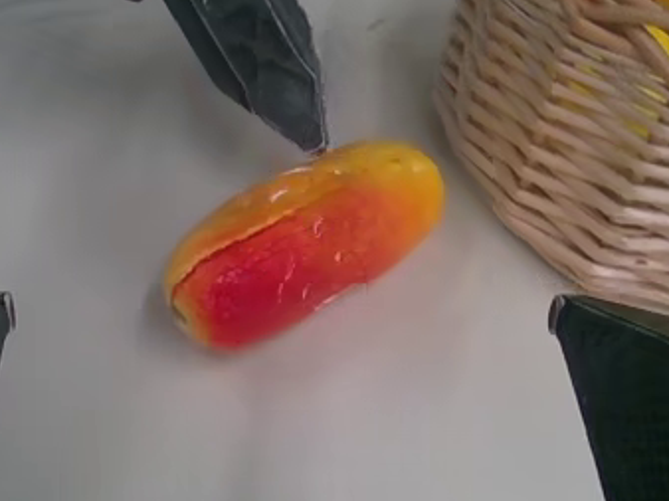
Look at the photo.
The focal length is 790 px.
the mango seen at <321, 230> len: 98 millimeters
